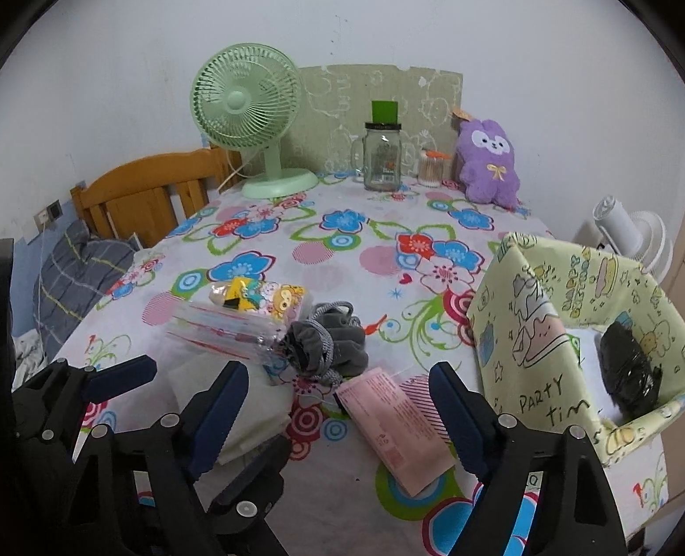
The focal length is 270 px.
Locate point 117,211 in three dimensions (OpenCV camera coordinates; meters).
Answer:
(-0.889, -0.280, 0.779)

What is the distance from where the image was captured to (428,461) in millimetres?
134

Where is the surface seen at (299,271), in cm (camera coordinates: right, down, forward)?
(-5.0, -0.8, 30.8)

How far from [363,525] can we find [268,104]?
53.3cm

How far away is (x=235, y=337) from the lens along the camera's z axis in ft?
0.582

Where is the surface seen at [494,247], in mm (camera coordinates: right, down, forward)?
(219, -47, 346)

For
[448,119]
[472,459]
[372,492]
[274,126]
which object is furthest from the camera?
[448,119]

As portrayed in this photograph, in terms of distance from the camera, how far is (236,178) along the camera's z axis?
2.151ft

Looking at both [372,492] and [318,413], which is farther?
[318,413]

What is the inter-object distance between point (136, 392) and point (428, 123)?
711 mm

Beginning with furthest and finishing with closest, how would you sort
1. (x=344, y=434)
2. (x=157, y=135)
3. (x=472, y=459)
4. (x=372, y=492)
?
(x=157, y=135), (x=344, y=434), (x=372, y=492), (x=472, y=459)

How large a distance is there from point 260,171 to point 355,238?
460 mm

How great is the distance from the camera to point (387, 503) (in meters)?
0.117

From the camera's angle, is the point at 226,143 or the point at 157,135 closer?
the point at 226,143

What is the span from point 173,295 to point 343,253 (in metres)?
0.218

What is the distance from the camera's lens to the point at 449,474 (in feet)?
0.418

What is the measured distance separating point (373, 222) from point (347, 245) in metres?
0.079

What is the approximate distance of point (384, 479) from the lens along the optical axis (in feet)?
0.428

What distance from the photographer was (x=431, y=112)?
0.526m

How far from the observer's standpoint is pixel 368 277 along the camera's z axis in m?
0.294

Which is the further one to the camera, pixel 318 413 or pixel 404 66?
pixel 404 66

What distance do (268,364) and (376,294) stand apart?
12.7 centimetres

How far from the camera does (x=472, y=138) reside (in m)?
0.474
